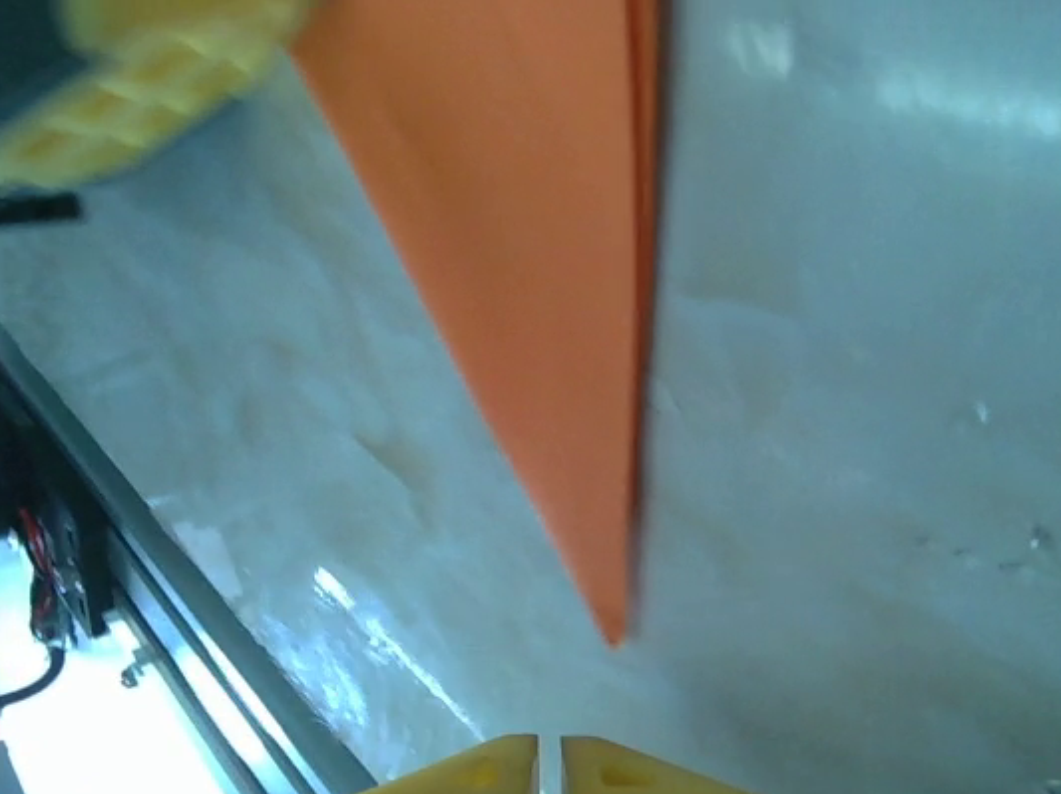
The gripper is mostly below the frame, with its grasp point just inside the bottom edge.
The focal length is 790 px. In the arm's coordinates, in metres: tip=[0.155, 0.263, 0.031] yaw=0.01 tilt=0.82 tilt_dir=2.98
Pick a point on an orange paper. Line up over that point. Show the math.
Orange paper: pixel (490, 112)
Spot straight below the gripper: (666, 700)
Error right in the picture ≈ -0.030 m
Error up in the picture ≈ 0.076 m
Picture right, in the arm's axes = (cos(yaw), sin(yaw)) = (cos(0.01), sin(0.01)) = (1.000, 0.010)
Picture up, in the arm's axes = (-sin(yaw), cos(yaw)) = (-0.010, 1.000)
Move = error right × picture right + error up × picture up = -0.030 × (1.000, 0.010) + 0.076 × (-0.010, 1.000) = (-0.031, 0.076) m
Target = tip + move = (0.155, 0.263) + (-0.031, 0.076) = (0.124, 0.339) m
Distance to move = √((-0.031)² + 0.076²) = 0.082 m
Lined up already (within 0.02 m)? 0.082 ≥ 0.02, so no
